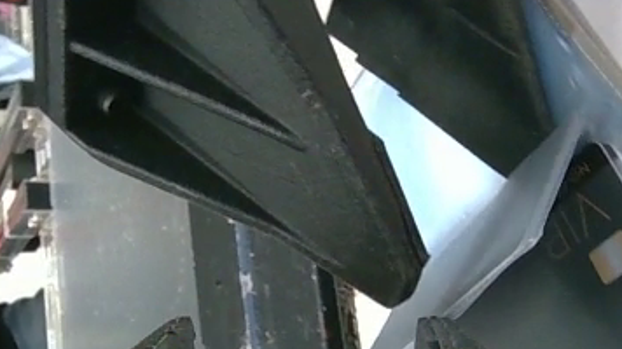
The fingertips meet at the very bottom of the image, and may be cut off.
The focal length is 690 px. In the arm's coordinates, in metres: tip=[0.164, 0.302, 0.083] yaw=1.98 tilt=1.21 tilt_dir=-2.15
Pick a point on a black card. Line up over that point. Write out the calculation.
Black card: at (593, 316)
Spot straight below the gripper: (534, 314)
Gap right in the picture ≈ 0.020 m
Gap up in the picture ≈ 0.000 m
Picture right, in the arm's axes = (cos(yaw), sin(yaw)) = (cos(1.98), sin(1.98)) = (-0.398, 0.917)
Picture up, in the arm's axes = (-sin(yaw), cos(yaw)) = (-0.917, -0.398)
Move = gap right · picture right + gap up · picture up = 0.020 · (-0.398, 0.917) + 0.000 · (-0.917, -0.398) = (-0.008, 0.018) m
New position = tip + move = (0.164, 0.302) + (-0.008, 0.018) = (0.156, 0.320) m
Distance to move = √((-0.008)² + 0.018²) = 0.01970 m
Lined up to begin with (within 0.02 m)? 0.01970 < 0.02, so yes
